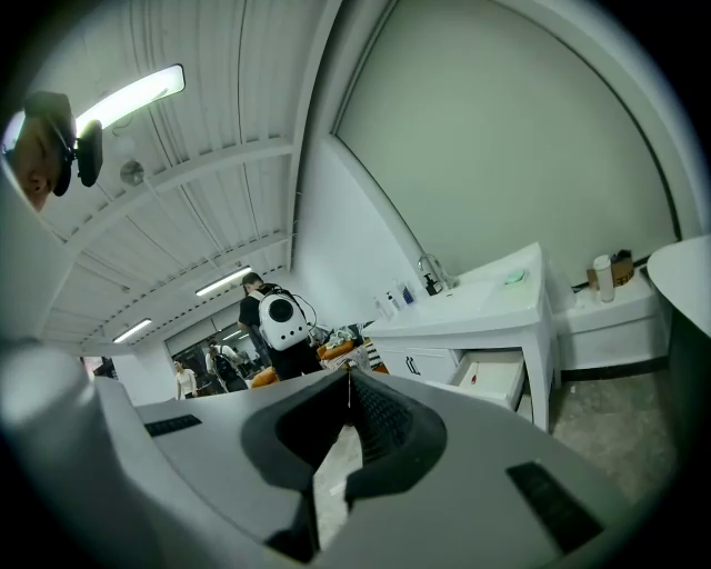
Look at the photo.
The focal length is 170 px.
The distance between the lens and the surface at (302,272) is 376 cm.
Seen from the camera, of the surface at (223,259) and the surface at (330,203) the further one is the surface at (223,259).
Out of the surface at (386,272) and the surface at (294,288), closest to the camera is the surface at (386,272).
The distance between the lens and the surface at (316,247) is 248 cm.
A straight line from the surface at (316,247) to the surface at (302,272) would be 144 cm long.
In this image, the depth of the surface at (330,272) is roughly 247 cm.
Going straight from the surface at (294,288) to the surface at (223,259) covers 207 cm.
